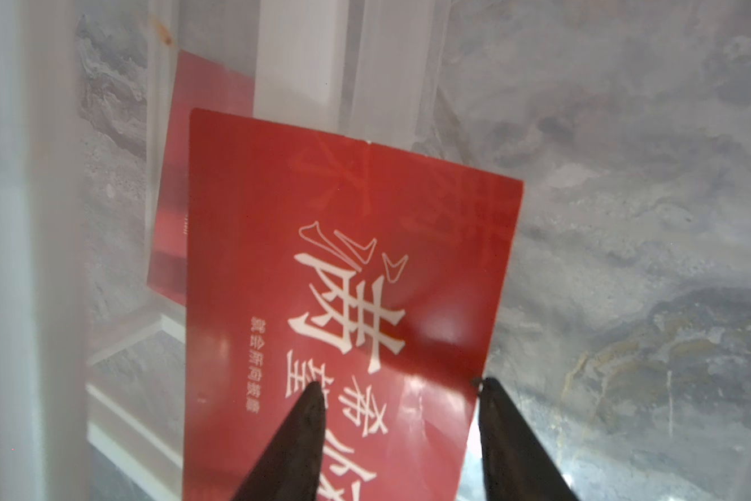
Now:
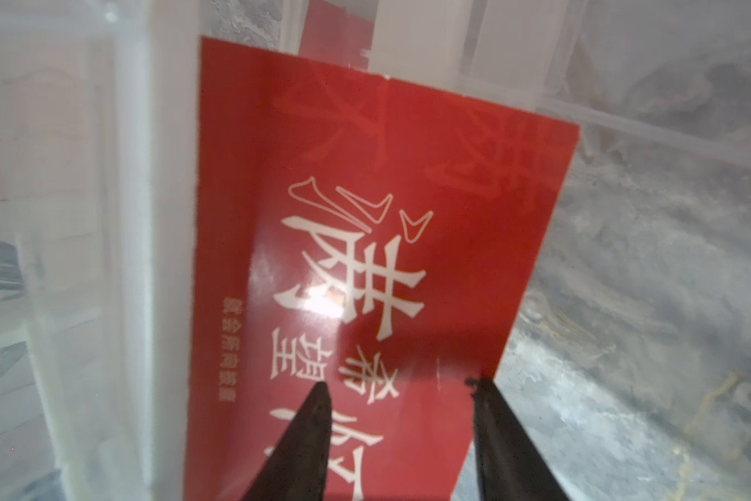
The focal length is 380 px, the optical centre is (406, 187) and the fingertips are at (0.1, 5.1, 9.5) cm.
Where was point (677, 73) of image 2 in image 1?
[518, 124]
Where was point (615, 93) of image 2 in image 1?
[476, 139]
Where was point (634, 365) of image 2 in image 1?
[515, 362]
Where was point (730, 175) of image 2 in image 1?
[562, 202]
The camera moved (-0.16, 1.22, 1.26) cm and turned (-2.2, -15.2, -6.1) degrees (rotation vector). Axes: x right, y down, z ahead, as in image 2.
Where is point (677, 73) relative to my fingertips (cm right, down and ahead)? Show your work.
Match in image 1: (518, 124)
Lens distortion: small
With the camera's turn undone = (518, 124) rotated by (2.2, 15.2, 6.1) degrees = (649, 120)
Parallax in y = 120 - 73 = 47 px
Pixels from centre = 120 - 187 = -67 px
Depth = (focal length * move down - pixels from centre * move ahead) / parallax = (380 * 1.22 - (-67) * 1.26) / 47 = (463.6 - (-84.42)) / 47 = 548.02 / 47 = 11.7 cm
Right of the camera ≈ 8.4 cm
Down from the camera ≈ -3.3 cm
From the fingertips = (right, down, depth) - fingertips = (8.4, -3.3, 11.7) - (0.1, 5.1, 9.5) = (8.3, -8.4, 2.2) cm
Would closing now pinch that exact spot? no
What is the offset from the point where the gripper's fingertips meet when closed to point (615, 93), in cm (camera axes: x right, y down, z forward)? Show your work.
Match in image 1: (476, 139)
Lens distortion: small
With the camera's turn undone = (476, 139) rotated by (2.2, 15.2, 6.1) degrees = (595, 133)
Parallax in y = 133 - 93 = 40 px
Pixels from centre = 133 - 187 = -54 px
Depth = (focal length * move down - pixels from centre * move ahead) / parallax = (380 * 1.22 - (-54) * 1.26) / 40 = (463.6 - (-68.04)) / 40 = 531.64 / 40 = 13.3 cm
Right of the camera ≈ 7.4 cm
Down from the camera ≈ -3.1 cm
From the fingertips = (right, down, depth) - fingertips = (7.4, -3.1, 13.3) - (0.1, 5.1, 9.5) = (7.3, -8.2, 3.8) cm
Would closing now pinch that exact spot? no
